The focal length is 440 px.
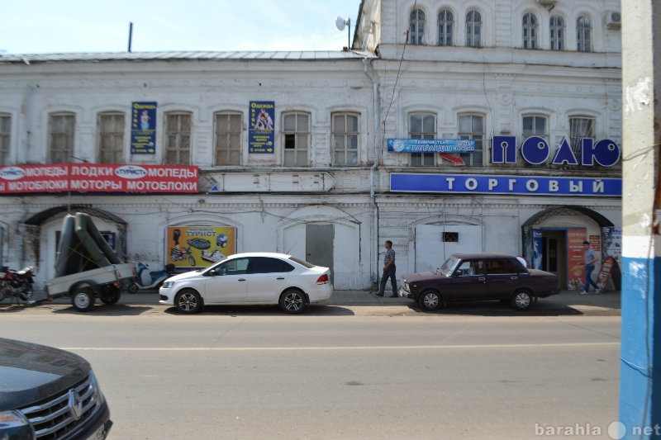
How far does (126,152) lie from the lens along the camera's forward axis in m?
16.4

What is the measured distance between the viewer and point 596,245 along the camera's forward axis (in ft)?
53.3

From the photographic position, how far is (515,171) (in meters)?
16.0

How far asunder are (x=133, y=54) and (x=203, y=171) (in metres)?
6.47

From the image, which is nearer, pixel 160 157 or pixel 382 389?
pixel 382 389

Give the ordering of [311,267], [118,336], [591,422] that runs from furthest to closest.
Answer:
[311,267]
[118,336]
[591,422]

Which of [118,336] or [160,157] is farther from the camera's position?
[160,157]

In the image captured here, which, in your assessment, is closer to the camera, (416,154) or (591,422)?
(591,422)

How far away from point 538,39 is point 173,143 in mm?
14347

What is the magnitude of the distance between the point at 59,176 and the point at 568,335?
16.4 metres

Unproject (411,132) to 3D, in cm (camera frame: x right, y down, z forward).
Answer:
(299, -322, 1630)

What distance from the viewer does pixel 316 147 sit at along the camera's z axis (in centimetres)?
1620

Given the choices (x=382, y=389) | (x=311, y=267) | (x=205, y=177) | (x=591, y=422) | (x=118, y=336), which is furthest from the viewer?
(x=205, y=177)

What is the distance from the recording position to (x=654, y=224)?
120 inches

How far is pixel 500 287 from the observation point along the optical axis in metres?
11.9

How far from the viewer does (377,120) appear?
633 inches

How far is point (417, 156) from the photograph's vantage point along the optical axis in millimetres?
16125

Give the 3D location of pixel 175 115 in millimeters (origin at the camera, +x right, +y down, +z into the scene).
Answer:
(-5790, -3922, 16578)

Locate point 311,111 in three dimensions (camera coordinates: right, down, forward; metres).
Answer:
(-0.72, -4.02, 16.36)

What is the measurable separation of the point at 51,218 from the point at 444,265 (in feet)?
45.4

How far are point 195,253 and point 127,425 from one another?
12059 millimetres

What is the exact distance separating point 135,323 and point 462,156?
39.6 ft

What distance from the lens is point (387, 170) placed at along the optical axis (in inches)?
624
